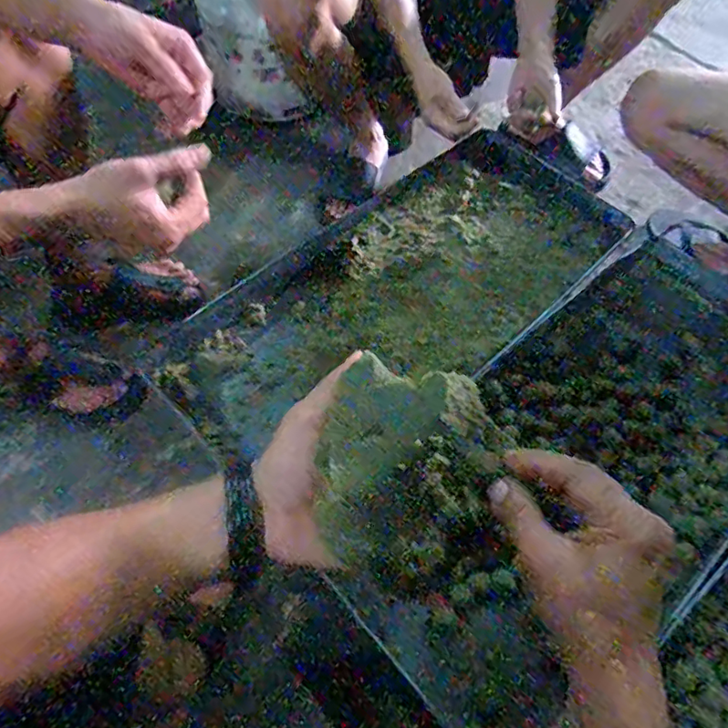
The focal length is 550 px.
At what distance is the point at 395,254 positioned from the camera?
99.4cm

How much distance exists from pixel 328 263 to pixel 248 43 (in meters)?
0.48

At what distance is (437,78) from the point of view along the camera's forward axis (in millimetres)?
1009

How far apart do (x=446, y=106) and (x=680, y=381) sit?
0.64 m

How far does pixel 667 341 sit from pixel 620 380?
0.11 m

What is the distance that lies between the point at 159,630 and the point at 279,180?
3.078 ft

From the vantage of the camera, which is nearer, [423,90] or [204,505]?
[204,505]

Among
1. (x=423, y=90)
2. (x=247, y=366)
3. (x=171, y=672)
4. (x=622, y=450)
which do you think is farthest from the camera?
(x=423, y=90)

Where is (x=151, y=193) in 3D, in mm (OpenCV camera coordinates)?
(-185, -148, 483)

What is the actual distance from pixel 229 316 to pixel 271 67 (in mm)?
518

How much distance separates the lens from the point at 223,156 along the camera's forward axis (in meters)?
1.06

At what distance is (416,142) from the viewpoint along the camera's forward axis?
1.06 m

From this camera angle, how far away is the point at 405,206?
3.458 ft

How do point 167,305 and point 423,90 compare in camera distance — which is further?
point 423,90

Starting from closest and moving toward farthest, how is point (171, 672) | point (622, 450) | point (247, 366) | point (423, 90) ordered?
point (171, 672)
point (622, 450)
point (247, 366)
point (423, 90)

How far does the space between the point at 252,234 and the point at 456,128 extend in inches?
17.77

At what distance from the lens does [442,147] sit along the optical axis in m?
1.07

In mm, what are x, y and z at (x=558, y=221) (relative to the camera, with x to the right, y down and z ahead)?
(366, -269, 1042)

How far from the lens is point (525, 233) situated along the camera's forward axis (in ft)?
3.39

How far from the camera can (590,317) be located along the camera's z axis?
0.94m

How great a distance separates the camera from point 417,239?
1.02 metres

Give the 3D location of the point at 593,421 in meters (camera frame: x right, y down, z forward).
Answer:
(0.355, 0.090, 0.857)

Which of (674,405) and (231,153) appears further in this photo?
(231,153)
